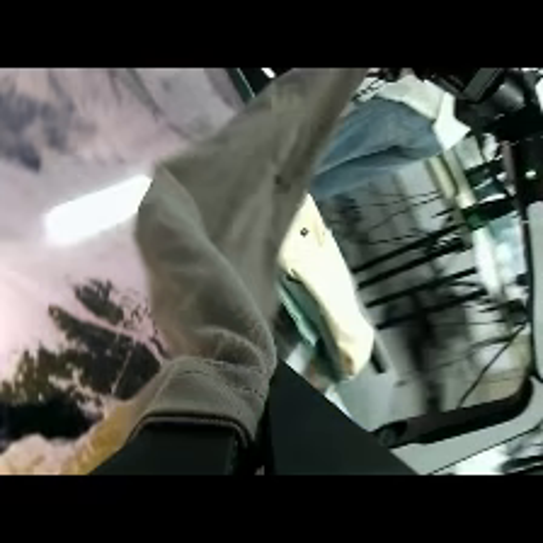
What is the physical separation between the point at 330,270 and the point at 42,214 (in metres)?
0.56

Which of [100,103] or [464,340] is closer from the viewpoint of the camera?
[100,103]

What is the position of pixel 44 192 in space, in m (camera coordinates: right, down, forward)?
(-0.231, -0.098, 0.641)

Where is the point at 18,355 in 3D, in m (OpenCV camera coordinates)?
(-0.221, 0.070, 0.544)

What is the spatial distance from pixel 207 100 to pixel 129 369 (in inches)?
22.88

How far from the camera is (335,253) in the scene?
1.09m

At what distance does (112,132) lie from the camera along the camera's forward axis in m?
0.78

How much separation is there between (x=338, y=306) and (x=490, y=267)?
192.6 centimetres

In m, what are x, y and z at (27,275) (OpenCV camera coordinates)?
(-0.226, -0.006, 0.581)

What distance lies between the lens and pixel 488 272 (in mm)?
2705

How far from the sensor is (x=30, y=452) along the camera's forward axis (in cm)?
50.8

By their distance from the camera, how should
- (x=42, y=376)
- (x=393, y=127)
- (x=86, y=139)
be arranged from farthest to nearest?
1. (x=393, y=127)
2. (x=86, y=139)
3. (x=42, y=376)

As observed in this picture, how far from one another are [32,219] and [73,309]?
104 millimetres

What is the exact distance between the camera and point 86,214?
67.8 cm

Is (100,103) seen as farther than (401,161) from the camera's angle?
No

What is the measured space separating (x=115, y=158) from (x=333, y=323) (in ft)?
1.58

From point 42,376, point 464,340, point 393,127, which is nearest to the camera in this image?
point 42,376

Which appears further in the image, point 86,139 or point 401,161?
point 401,161

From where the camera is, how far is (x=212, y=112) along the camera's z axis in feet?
3.40

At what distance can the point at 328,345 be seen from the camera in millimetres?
1054

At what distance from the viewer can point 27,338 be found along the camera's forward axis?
1.839 ft

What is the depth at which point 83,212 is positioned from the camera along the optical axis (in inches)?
26.66

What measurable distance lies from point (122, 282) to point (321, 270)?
1.451 ft
